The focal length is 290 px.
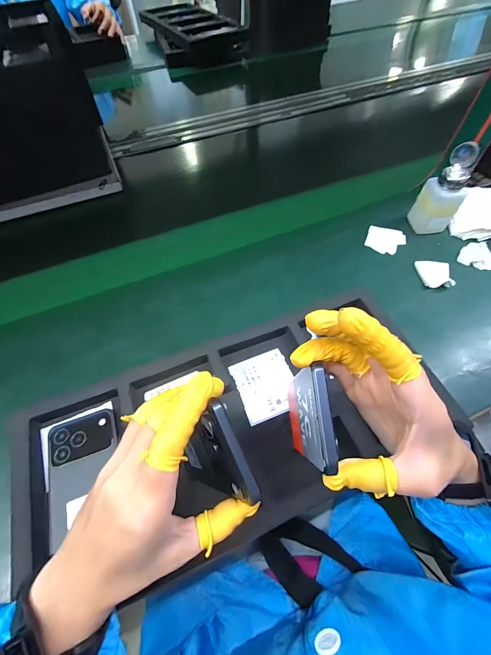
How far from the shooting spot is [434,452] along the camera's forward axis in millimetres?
187

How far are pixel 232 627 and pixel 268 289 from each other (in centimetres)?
43.3

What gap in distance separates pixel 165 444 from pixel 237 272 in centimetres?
35.0

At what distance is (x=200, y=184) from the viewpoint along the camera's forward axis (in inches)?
48.73

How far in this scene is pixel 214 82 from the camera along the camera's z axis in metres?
1.07

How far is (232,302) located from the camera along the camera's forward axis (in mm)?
465

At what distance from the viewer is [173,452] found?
0.17 m

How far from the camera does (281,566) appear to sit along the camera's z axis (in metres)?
0.38

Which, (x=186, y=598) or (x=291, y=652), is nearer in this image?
(x=291, y=652)

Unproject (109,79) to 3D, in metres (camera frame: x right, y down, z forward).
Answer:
(-0.464, -0.845, 0.982)

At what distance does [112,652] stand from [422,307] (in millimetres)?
500

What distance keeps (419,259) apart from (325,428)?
42.8 cm

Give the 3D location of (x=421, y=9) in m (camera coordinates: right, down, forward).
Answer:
(0.850, -1.534, 1.392)

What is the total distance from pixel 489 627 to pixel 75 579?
280 millimetres

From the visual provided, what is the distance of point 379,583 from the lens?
281 millimetres

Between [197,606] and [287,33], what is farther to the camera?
[287,33]

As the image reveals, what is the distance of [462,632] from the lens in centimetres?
20.7

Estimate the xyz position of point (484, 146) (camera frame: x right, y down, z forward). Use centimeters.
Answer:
(40.5, -30.7, 48.8)

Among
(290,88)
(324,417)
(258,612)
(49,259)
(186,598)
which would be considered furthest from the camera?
(290,88)

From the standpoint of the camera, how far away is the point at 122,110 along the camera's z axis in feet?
6.57

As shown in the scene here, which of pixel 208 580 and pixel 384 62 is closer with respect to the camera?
pixel 208 580

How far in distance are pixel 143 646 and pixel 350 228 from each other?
700 mm

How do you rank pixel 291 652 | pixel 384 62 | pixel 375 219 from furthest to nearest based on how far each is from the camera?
pixel 384 62 > pixel 375 219 > pixel 291 652
